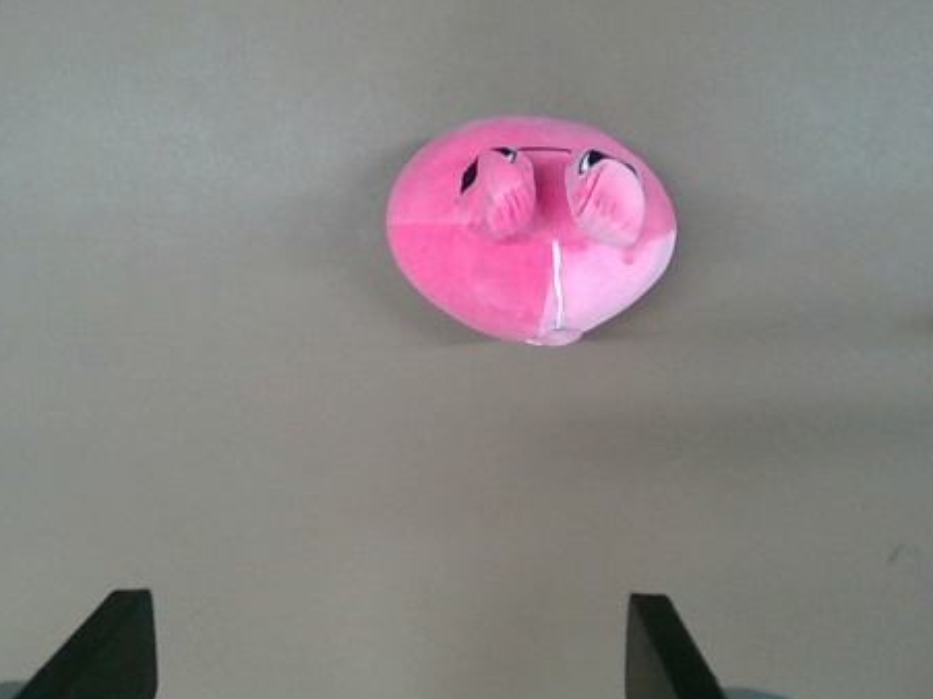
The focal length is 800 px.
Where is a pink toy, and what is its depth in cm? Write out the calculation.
Pixel: (532, 226)
Opposite edges: (441, 137), (617, 313)
Span in pixels = √((617 − 441)² + (313 − 137)²) = 249 px
Actual span ≈ 15.8 cm
Distance = focal length × actual span / span in pixels = 800 × 15.8 / 249 = 50.8 cm
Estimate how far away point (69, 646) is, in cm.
14.1
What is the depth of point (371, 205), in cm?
61.7
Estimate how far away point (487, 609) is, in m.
0.67
